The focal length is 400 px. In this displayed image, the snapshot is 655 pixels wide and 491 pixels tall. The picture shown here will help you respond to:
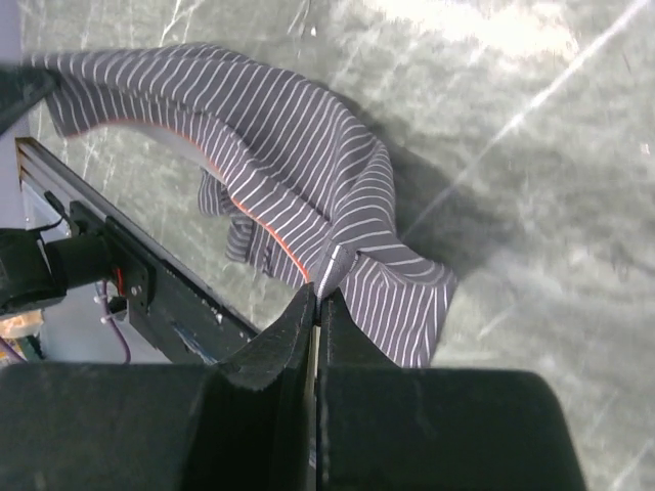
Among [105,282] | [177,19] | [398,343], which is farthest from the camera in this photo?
[105,282]

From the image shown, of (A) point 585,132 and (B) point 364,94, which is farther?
(B) point 364,94

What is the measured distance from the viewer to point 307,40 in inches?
10.68

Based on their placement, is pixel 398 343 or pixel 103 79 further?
pixel 398 343

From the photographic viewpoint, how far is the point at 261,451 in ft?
0.18

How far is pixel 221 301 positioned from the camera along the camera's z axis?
41.1 cm

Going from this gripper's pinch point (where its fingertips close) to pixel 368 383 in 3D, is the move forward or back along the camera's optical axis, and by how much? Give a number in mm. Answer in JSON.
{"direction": "back", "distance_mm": 116}

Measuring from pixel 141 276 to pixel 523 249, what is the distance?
0.42 metres

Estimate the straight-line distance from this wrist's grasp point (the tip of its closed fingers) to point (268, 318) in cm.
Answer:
23.1

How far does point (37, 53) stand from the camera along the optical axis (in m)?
0.53

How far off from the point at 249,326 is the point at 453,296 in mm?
218

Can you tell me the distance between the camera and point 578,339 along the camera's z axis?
21.3 centimetres

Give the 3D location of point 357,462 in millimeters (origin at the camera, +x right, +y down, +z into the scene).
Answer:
(2, 16, 29)

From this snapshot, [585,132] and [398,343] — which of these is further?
[398,343]

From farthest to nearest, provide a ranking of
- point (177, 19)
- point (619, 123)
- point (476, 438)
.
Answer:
point (177, 19) > point (619, 123) > point (476, 438)

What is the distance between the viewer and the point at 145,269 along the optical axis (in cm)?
46.4

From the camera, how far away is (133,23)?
384mm

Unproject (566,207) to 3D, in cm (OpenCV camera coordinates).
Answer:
(11.7, -1.8, 20.2)

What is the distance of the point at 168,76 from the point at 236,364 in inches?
8.90

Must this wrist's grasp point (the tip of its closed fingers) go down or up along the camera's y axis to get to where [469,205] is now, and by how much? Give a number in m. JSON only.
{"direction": "up", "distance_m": 0.041}

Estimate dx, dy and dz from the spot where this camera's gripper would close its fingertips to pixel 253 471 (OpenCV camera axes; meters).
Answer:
(-0.005, 0.011, -0.098)

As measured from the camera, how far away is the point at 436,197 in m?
0.24

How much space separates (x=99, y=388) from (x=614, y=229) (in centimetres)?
22.3

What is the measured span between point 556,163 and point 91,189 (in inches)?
21.59

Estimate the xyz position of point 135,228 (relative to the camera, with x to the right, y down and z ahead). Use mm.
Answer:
(-238, -18, 477)

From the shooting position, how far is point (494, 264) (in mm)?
231
